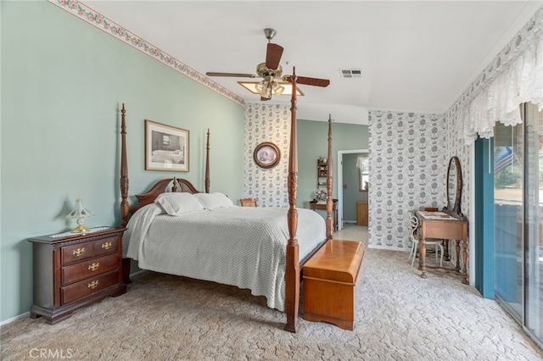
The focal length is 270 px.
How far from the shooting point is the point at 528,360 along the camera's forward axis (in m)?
1.90

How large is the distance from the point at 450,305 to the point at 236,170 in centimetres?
437

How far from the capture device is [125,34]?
10.7 feet

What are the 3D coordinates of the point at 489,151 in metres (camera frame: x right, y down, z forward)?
(2.42, -0.32, 2.99)

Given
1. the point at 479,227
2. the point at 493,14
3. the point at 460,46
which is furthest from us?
the point at 479,227

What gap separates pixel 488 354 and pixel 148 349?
2.50 m

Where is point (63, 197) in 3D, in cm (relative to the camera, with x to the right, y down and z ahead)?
(-207, 17, 268)

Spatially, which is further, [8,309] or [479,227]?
[479,227]

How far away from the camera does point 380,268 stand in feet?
12.9

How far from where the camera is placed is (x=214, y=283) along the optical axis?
132 inches

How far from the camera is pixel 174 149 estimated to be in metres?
4.12

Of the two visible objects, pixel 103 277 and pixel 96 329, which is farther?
pixel 103 277

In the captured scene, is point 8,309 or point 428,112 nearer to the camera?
point 8,309

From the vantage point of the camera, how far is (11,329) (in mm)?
2221

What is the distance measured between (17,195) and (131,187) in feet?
3.87

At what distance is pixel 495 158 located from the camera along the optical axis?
2916mm

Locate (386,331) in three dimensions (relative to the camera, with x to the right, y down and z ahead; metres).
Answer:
(0.97, 1.27, 2.27)

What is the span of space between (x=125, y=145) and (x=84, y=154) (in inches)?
18.4

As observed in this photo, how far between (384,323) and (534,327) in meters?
1.15

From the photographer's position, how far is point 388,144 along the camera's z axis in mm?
5117

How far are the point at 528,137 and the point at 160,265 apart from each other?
3.68m

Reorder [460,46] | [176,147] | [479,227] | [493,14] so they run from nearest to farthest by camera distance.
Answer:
[493,14]
[460,46]
[479,227]
[176,147]

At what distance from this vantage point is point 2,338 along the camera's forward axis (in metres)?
2.09
